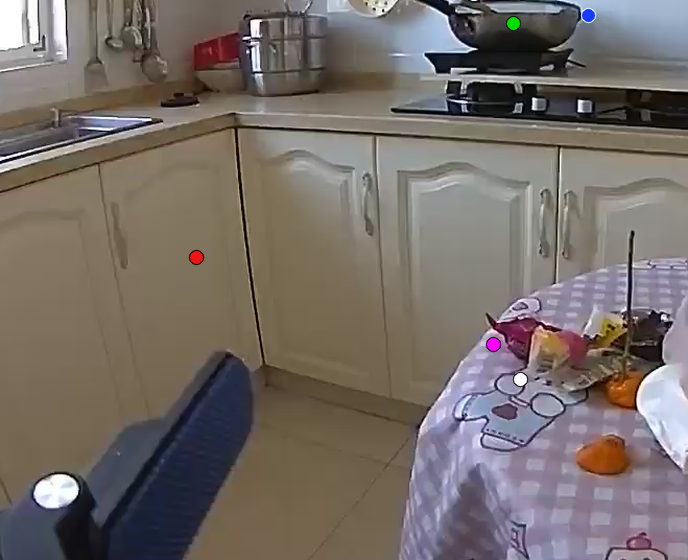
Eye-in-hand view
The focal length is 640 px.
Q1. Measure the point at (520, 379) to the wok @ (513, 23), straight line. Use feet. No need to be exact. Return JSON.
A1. {"result_ft": 4}

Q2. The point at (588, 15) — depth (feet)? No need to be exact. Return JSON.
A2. {"result_ft": 5}

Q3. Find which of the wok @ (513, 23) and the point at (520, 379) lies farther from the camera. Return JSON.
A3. {"result": "wok @ (513, 23)"}

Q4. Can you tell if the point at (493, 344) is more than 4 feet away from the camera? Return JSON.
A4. {"result": false}

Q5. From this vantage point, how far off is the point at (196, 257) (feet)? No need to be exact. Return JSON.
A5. {"result_ft": 5}

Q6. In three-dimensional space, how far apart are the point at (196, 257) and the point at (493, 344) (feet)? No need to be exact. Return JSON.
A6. {"result_ft": 4}

